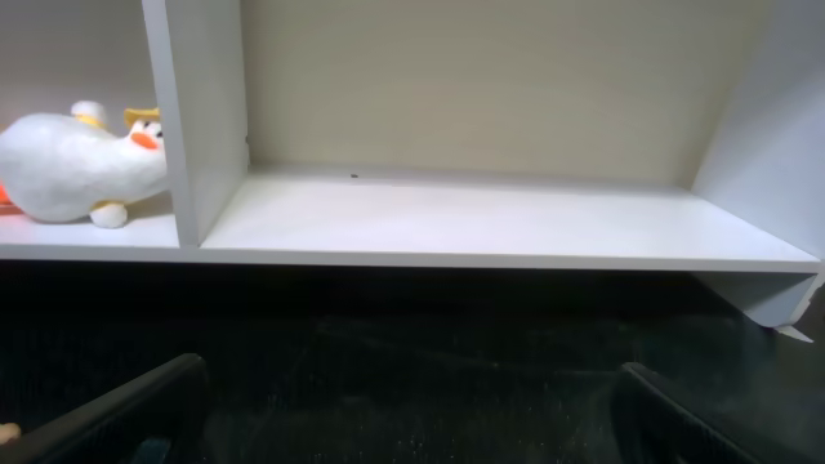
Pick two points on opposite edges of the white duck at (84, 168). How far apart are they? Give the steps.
Real size ≈ 8.7 cm
Opposite edges: (84, 102), (84, 217)
Apparent size = 217 - 102 = 115 px
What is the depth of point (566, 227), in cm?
38.0
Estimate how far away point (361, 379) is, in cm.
32.8
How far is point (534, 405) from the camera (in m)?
0.319
